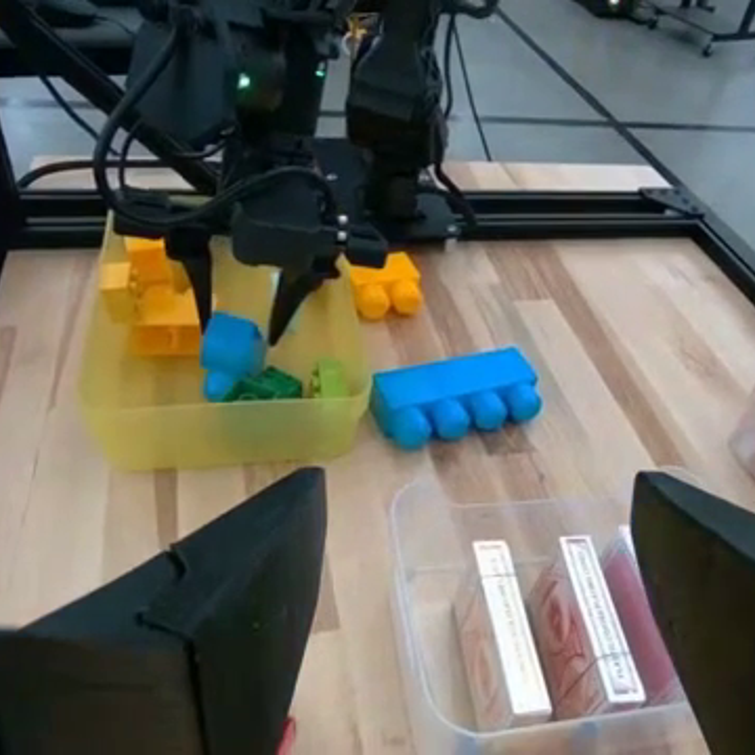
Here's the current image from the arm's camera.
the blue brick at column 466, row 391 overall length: 12.9cm.
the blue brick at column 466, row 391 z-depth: 51.6cm.
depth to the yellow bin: 42.5cm.
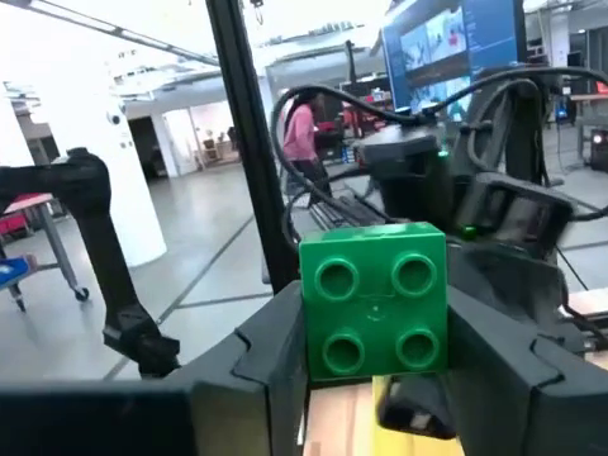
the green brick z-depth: 9.2cm.
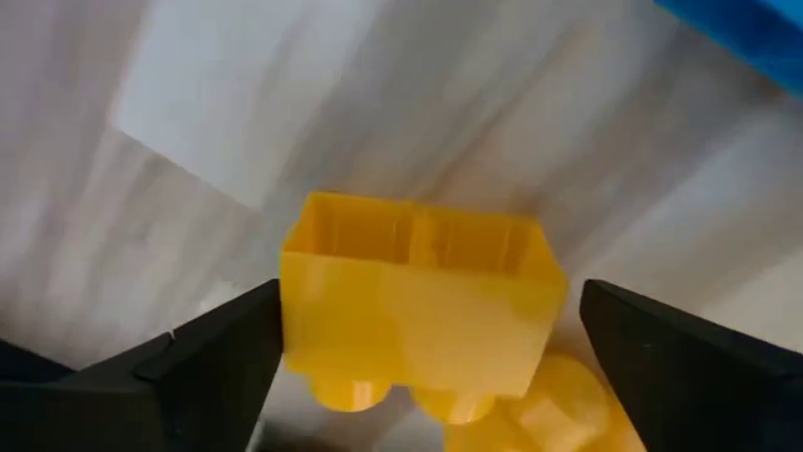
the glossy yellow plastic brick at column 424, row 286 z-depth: 8.8cm.
